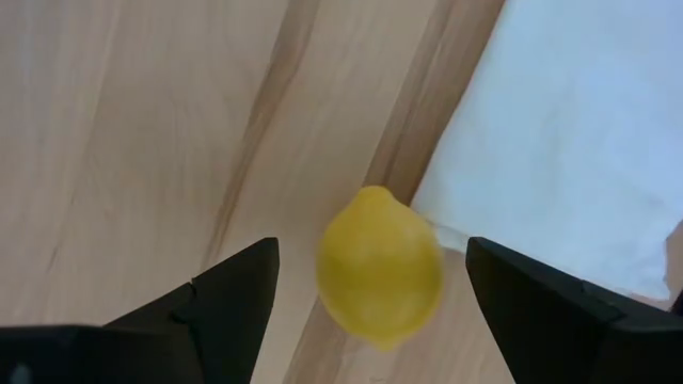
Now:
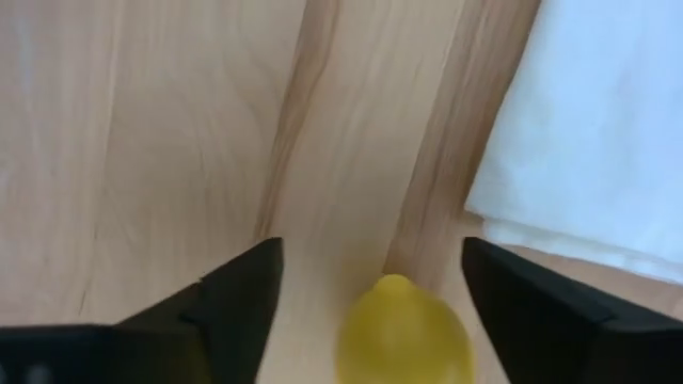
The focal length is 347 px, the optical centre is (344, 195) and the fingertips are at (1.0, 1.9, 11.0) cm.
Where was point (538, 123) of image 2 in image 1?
[478, 141]
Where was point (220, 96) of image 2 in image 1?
[199, 88]
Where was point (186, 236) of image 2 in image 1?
[157, 209]
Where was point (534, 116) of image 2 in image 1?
[474, 137]
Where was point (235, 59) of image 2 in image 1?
[217, 57]
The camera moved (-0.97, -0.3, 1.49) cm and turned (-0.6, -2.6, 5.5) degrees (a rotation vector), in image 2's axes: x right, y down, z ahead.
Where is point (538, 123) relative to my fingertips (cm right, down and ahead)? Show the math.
Same point in image 1: (478, 141)
Lens distortion: small
With the camera's turn undone = (478, 141) rotated by (0.6, 2.6, -5.5) degrees = (491, 123)
Parallax in x = 491 - 538 = -47 px
Pixels from centre = 491 - 344 = 147 px
Depth = (focal length * move right - pixels from centre * move ahead) / parallax = (347 * (-0.97) - 147 * 1.49) / (-47) = (-336.59 - 219.03) / (-47) = -555.62 / (-47) = 11.8 cm
Right of the camera = (x - centre x) * depth / focal length = (538 - 344) * 11.8 / 347 = 6.6 cm
Down from the camera = (y - centre y) * depth / focal length = (123 - 195) * 11.8 / 347 = -2.4 cm
From the fingertips = (right, down, depth) - fingertips = (6.6, -2.4, 11.8) - (1.0, 1.9, 11.0) = (5.6, -4.3, 0.8) cm
Is that point where the fingertips would close? no
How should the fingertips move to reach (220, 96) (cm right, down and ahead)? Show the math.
Same point in image 1: (199, 88)
Lens distortion: small
With the camera's turn undone = (199, 88) rotated by (0.6, 2.6, -5.5) degrees = (207, 99)
Parallax in x = 207 - 220 = -13 px
Pixels from centre = 207 - 344 = -137 px
Depth = (focal length * move right - pixels from centre * move ahead) / parallax = (347 * (-0.97) - (-137) * 1.49) / (-13) = (-336.59 - (-204.13)) / (-13) = -132.46 / (-13) = 10.2 cm
Right of the camera = (x - centre x) * depth / focal length = (220 - 344) * 10.2 / 347 = -3.6 cm
Down from the camera = (y - centre y) * depth / focal length = (96 - 195) * 10.2 / 347 = -2.9 cm
From the fingertips = (right, down, depth) - fingertips = (-3.6, -2.9, 10.2) - (1.0, 1.9, 11.0) = (-4.6, -4.8, -0.8) cm
Is that point where the fingertips would close? no
